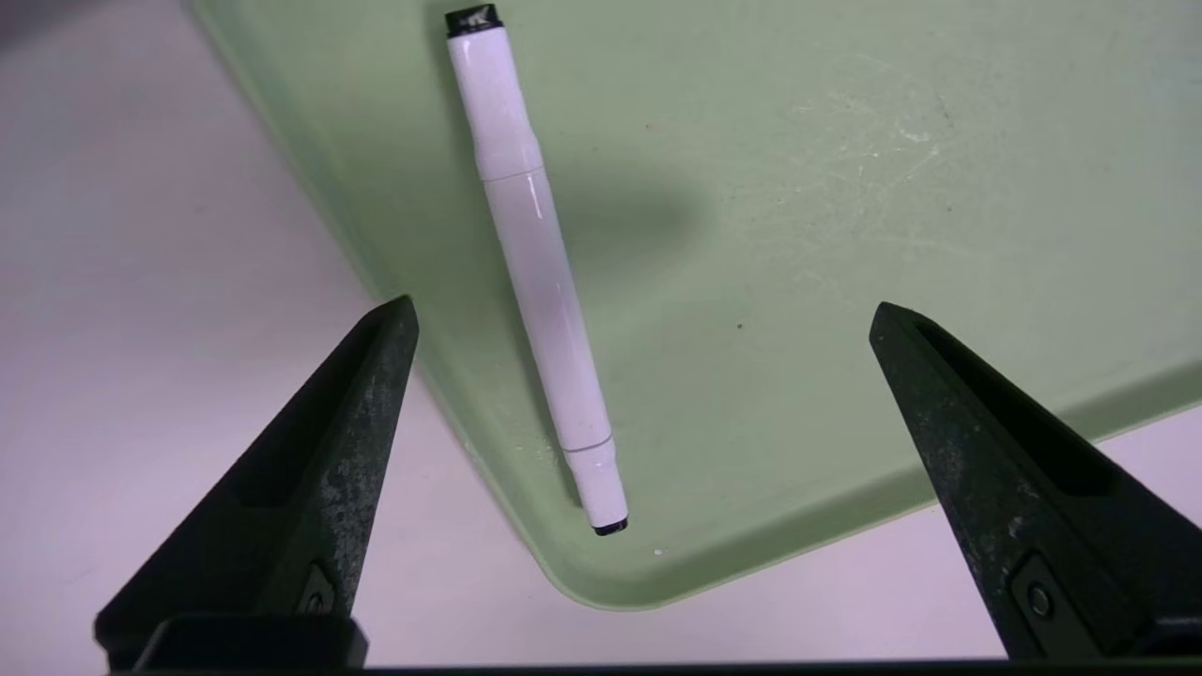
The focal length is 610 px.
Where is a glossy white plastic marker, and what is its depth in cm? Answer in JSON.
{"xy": [507, 151], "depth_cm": 14.4}
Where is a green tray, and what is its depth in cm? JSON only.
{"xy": [824, 158], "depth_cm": 16.5}
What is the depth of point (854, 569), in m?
0.234
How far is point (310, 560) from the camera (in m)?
0.075
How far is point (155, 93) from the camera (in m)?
0.145
